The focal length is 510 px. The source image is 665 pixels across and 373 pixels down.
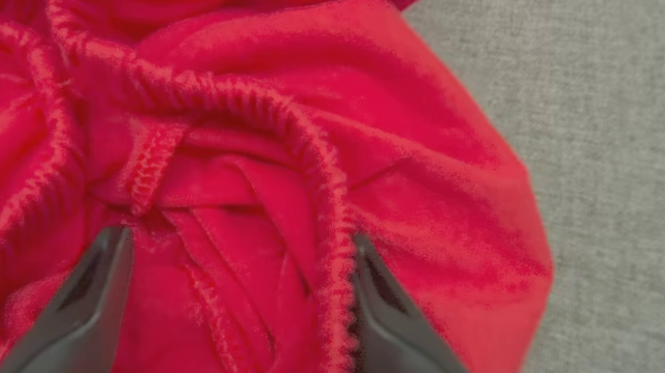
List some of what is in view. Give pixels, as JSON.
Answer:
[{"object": "bunched elastic band", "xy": [316, 174]}]

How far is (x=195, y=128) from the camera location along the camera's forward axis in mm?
99

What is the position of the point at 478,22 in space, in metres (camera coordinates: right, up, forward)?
(0.039, 0.045, 0.152)

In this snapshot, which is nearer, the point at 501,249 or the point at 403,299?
the point at 403,299

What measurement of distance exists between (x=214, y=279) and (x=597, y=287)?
79mm

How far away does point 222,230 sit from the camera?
103 millimetres

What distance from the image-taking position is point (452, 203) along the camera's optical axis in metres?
0.11

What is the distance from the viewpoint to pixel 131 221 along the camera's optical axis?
10.4cm

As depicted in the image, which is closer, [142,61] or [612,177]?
[142,61]

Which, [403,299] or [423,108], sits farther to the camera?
[423,108]

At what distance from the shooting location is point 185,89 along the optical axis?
92 millimetres

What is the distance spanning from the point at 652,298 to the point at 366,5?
0.08 metres

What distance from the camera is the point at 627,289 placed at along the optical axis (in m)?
0.12

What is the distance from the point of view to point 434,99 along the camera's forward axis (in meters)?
0.11

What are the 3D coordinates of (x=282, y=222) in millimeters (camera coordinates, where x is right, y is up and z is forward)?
(-10, -7, 101)

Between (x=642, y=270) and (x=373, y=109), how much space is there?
0.07 meters

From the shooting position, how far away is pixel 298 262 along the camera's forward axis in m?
0.10

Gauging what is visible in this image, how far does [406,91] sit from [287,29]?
0.03 meters
